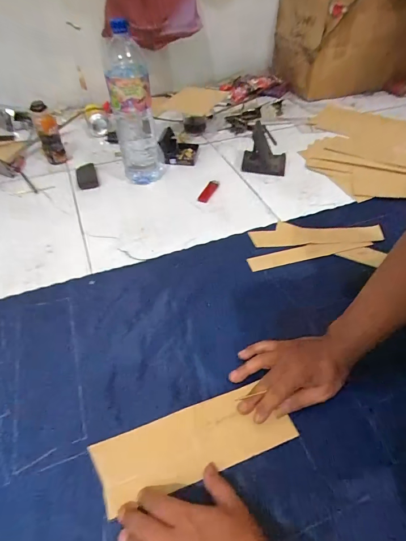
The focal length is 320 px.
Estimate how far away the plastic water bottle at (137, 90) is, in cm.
69.5
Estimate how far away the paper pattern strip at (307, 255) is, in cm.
62.0
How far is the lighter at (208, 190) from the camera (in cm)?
75.5
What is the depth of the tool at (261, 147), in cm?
88.8
